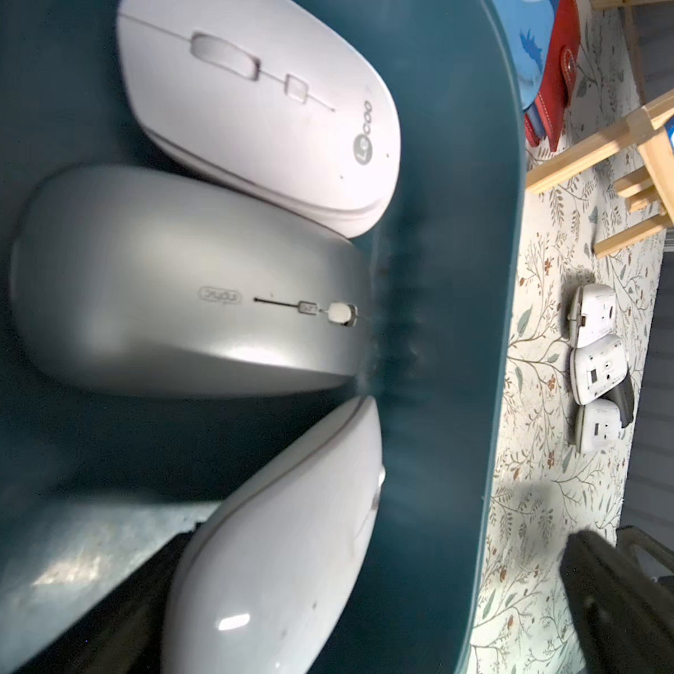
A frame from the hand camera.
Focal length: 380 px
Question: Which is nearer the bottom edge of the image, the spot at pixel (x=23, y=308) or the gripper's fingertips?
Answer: The gripper's fingertips

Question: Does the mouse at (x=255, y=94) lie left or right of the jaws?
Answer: Left

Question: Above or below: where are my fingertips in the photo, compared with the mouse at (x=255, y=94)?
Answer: Below

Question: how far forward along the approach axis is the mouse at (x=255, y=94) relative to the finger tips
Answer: 55 mm

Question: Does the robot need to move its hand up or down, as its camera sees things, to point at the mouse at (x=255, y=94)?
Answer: Up

